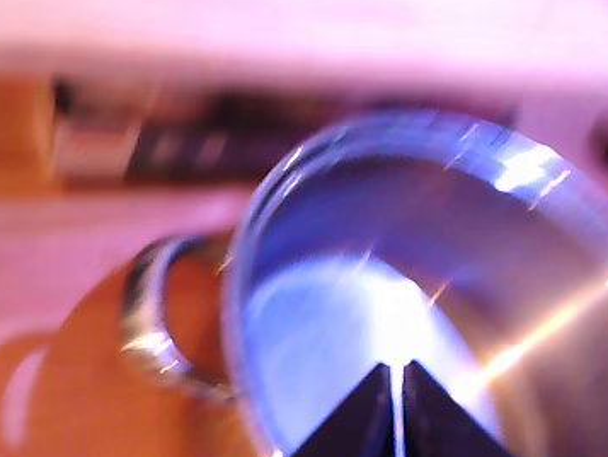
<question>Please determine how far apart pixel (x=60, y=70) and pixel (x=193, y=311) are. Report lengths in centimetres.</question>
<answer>Close to 16 centimetres.</answer>
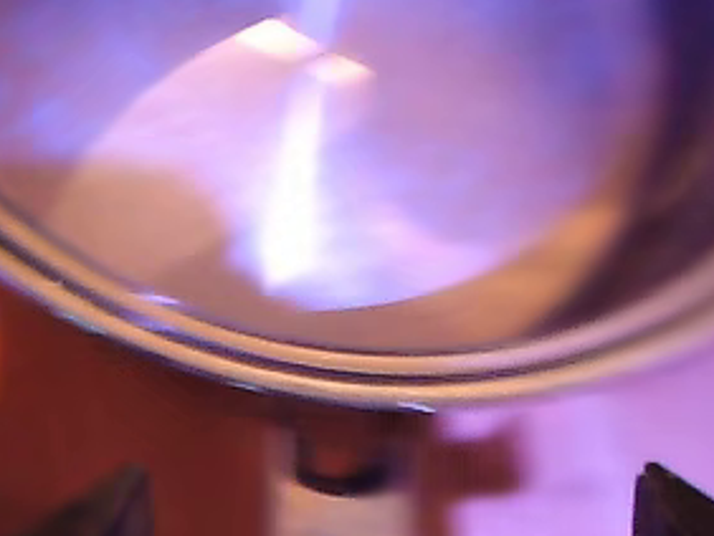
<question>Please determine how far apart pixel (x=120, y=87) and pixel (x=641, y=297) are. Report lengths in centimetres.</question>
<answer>Close to 18 centimetres.</answer>
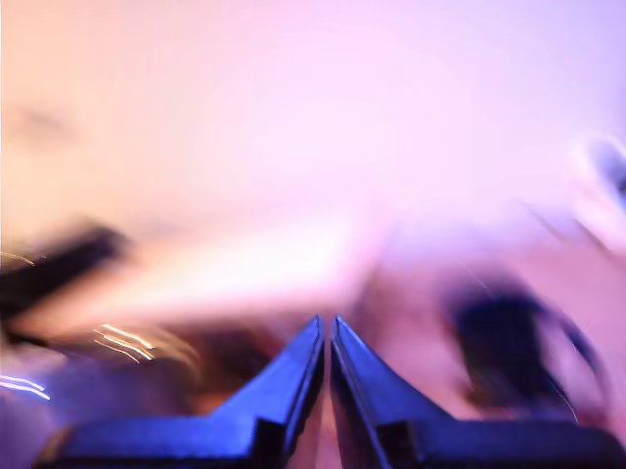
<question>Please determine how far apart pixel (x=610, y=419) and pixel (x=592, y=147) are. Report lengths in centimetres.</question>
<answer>Close to 42 centimetres.</answer>
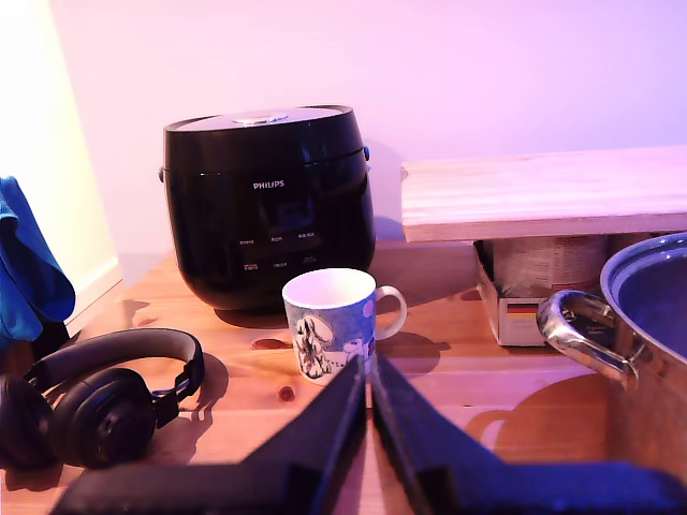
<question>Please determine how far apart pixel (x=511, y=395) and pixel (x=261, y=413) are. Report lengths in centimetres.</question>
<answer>Close to 21 centimetres.</answer>
